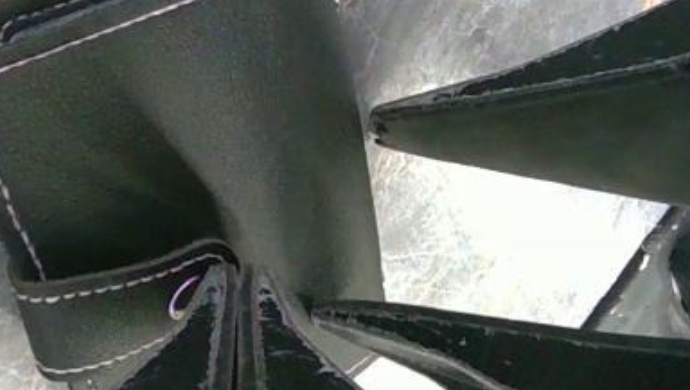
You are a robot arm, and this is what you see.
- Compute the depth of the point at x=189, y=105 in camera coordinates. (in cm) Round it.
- 14 cm
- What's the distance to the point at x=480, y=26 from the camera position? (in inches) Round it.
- 8 in
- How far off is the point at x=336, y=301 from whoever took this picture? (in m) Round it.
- 0.18 m
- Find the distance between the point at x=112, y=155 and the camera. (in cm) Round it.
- 13 cm
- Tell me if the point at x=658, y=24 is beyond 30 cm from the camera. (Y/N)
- N
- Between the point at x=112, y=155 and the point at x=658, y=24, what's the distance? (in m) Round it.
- 0.10 m
